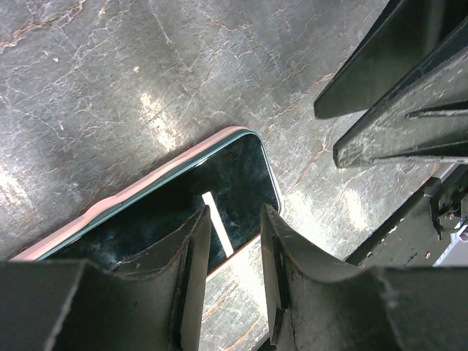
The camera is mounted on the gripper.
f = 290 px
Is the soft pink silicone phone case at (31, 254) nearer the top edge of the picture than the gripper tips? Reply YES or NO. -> NO
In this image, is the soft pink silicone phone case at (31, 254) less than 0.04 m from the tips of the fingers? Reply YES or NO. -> NO
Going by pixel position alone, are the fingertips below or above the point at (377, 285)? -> above
